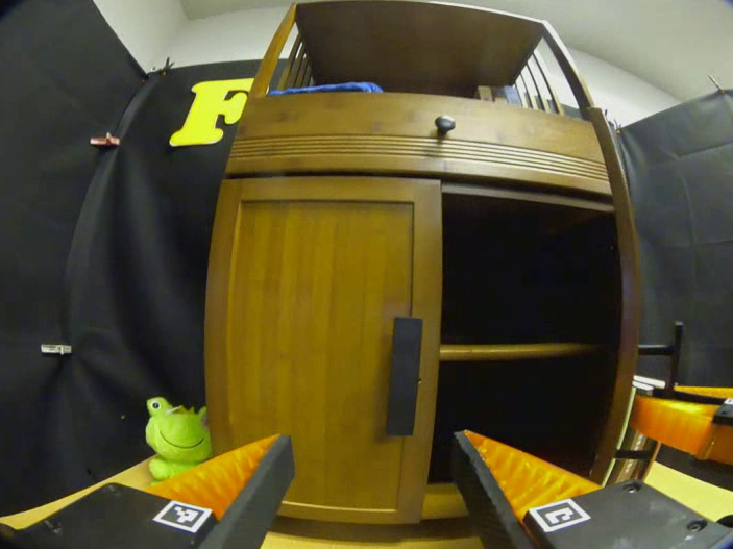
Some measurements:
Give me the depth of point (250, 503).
8.2 cm
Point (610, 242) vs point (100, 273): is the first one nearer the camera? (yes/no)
yes
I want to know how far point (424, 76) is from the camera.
78.7 cm
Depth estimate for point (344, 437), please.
35.9 cm
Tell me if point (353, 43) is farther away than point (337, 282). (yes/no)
yes
